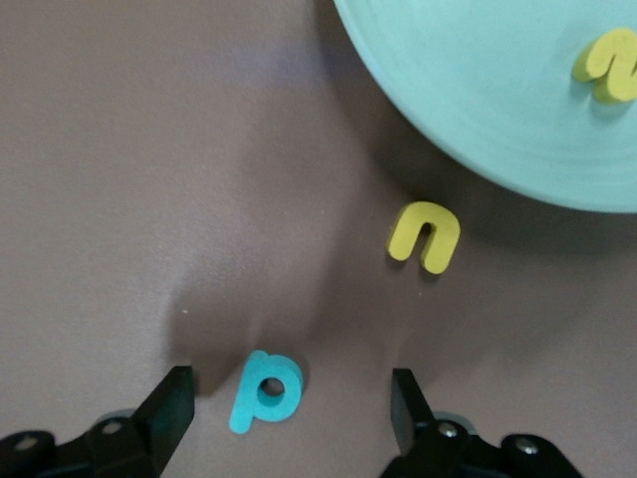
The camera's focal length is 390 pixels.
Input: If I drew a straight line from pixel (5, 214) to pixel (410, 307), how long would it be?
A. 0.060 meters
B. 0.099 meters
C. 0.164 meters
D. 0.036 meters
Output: C. 0.164 meters
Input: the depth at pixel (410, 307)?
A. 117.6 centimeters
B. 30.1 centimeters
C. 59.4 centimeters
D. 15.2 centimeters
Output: D. 15.2 centimeters
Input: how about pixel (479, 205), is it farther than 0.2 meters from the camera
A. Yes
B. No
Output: B. No
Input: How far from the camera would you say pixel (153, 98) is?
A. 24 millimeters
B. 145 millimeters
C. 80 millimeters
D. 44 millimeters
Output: B. 145 millimeters
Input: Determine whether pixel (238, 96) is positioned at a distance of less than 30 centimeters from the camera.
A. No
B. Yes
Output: B. Yes
